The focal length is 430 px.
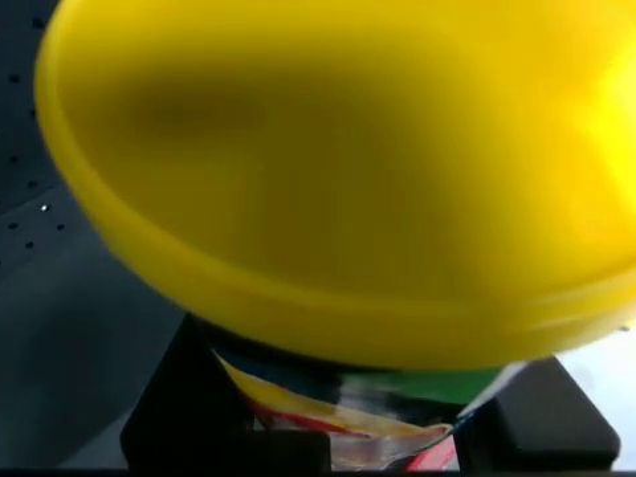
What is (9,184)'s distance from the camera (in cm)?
29.5

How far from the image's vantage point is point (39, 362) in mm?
288

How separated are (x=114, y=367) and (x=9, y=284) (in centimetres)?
11.7

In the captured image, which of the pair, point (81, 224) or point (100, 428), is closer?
point (100, 428)

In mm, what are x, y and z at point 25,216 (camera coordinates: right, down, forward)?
(-217, -16, 317)

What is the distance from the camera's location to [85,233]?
35.4cm

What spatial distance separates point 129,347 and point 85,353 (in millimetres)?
30

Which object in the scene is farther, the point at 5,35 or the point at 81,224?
the point at 81,224

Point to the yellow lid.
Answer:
(390, 172)

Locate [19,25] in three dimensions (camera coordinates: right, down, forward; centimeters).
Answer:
(-17.3, -12.4, 24.8)

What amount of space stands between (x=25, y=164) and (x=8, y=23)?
92mm

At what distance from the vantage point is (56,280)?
1.074ft

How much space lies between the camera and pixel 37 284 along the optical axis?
0.325 metres

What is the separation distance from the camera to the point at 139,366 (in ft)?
0.951

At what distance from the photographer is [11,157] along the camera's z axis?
0.937 ft

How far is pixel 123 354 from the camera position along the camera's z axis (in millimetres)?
294

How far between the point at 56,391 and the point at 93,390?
0.024m
